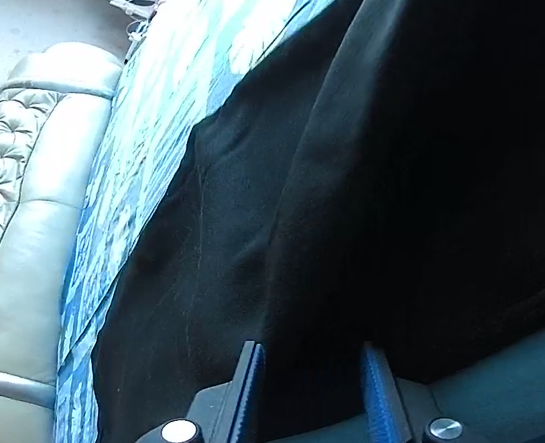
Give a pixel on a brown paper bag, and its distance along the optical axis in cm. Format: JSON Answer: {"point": null, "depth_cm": null}
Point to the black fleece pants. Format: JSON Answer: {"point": [511, 122]}
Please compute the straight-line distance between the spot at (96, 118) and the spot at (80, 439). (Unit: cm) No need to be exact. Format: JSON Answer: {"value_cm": 127}
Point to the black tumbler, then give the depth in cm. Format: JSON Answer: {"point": null, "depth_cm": null}
